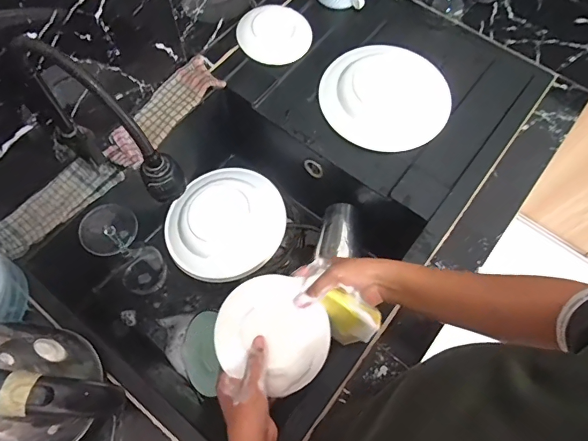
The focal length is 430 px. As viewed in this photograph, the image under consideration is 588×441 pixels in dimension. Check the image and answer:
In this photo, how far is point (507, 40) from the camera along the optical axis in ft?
2.72

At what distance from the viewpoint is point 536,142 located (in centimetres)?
74.0

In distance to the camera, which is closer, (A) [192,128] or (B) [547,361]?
(B) [547,361]

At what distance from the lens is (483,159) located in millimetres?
743

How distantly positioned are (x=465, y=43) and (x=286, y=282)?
64.2 centimetres

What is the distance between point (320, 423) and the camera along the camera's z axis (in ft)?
1.76

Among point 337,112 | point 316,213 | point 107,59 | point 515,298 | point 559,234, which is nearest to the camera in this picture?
point 515,298

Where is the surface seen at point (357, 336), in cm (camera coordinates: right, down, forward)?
(7.9, 14.6, 54.2)

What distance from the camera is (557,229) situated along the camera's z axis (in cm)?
149.7

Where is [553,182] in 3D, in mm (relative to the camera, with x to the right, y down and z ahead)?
(810, -117, 1364)

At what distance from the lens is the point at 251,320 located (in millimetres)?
499

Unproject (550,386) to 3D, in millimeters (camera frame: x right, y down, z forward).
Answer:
(148, 96, 253)

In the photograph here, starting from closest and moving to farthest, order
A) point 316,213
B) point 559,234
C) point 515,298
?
point 515,298, point 316,213, point 559,234

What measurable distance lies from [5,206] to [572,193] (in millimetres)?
1493

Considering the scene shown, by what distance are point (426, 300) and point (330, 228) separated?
26.1 centimetres

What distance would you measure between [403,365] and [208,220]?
407mm

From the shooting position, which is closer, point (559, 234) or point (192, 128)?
point (192, 128)

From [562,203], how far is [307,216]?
1.01 metres

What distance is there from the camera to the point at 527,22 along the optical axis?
842 millimetres

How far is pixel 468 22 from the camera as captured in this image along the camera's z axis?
83.4 centimetres

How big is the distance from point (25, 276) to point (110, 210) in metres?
0.15

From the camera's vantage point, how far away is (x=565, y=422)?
0.778 ft

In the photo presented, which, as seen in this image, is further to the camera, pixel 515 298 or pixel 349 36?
pixel 349 36
